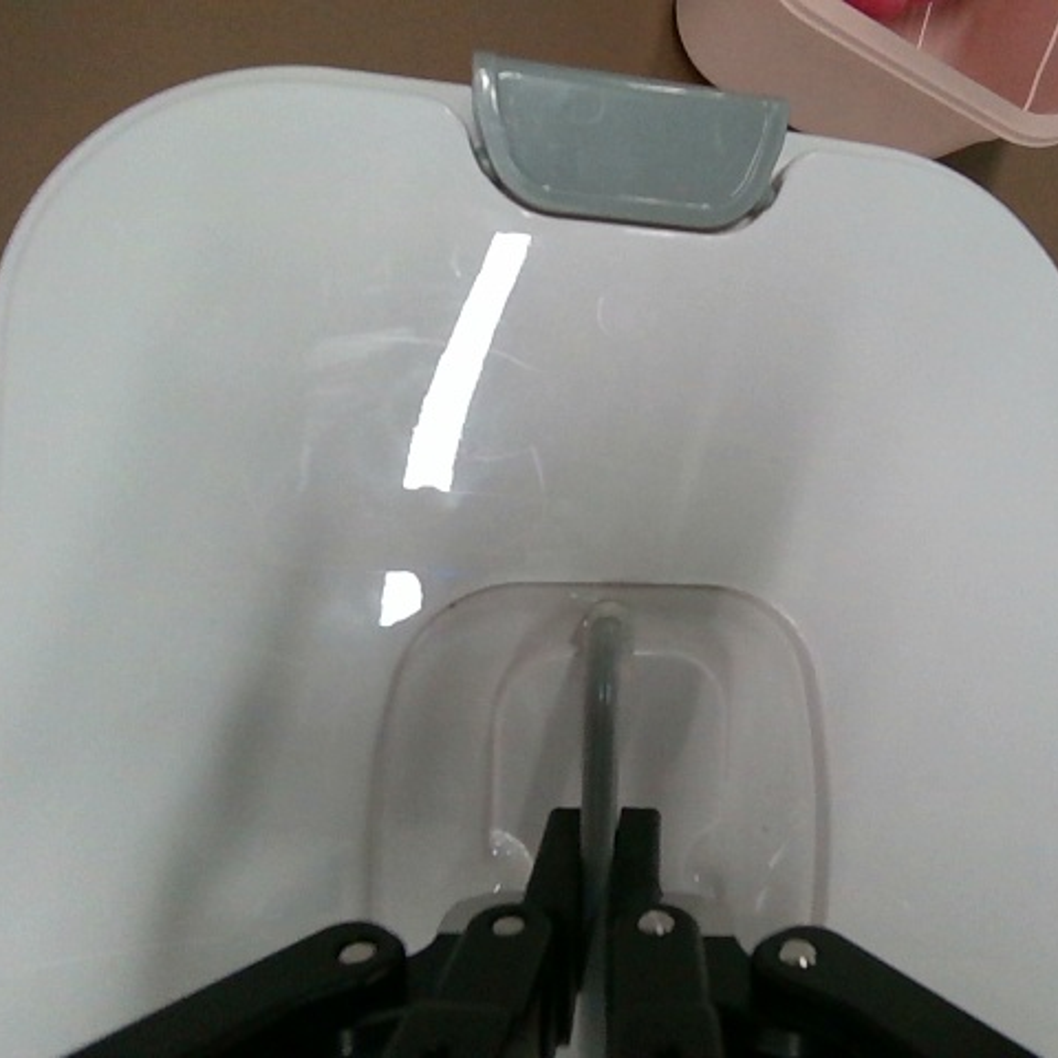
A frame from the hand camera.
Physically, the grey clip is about 5.8 cm in length.
